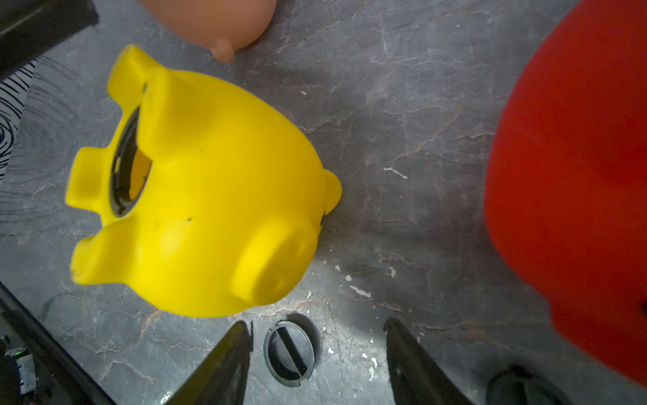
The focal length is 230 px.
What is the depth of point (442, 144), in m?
0.136
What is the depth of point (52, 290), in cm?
27.0
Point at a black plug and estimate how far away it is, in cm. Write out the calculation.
Location: (290, 352)
Endpoints: (264, 357), (314, 349)
Size in pixels = sqrt((314 - 264)^2 + (357 - 349)^2) = 51 px
Physical size ≈ 3.6 cm
Distance from the camera = focal length * physical size / size in pixels = 230 * 3.6 / 51 = 16.2 cm
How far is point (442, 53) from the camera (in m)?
0.142
